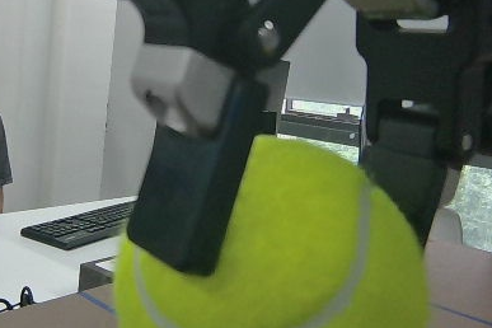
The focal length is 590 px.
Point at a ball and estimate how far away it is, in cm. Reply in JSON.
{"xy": [309, 315], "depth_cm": 11.6}
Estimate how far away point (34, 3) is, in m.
2.45
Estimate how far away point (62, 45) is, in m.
2.47
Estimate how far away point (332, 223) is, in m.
0.12
